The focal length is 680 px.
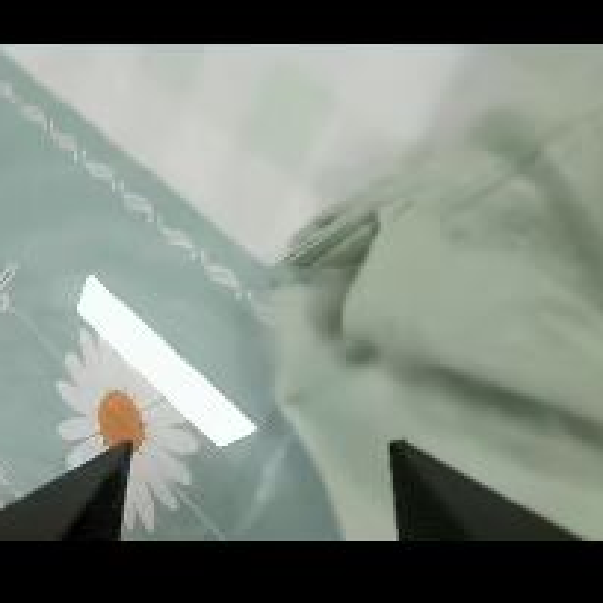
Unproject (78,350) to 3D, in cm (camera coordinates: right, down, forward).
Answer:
(-14.4, 3.1, 42.9)

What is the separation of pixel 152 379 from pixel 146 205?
102 millimetres

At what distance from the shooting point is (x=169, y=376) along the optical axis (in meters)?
0.39

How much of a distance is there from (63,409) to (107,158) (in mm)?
169

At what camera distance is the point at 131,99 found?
15.14 inches

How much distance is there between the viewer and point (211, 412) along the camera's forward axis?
373mm

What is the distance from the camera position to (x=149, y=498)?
0.41 meters

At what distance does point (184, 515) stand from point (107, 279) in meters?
0.15

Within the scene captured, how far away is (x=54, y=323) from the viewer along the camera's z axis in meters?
0.44

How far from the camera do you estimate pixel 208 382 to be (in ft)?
1.22

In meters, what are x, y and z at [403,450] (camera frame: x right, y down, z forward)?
(0.028, 0.041, 0.187)

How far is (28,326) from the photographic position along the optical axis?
0.45m

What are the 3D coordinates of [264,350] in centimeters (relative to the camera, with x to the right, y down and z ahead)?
(-1.9, 2.5, 35.1)

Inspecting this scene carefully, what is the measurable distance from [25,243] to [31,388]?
10.0 cm

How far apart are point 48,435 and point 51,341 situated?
6.7 cm

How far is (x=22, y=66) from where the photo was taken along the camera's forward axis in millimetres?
437

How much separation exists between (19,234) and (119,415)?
14.5cm

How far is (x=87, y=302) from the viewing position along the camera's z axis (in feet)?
1.38
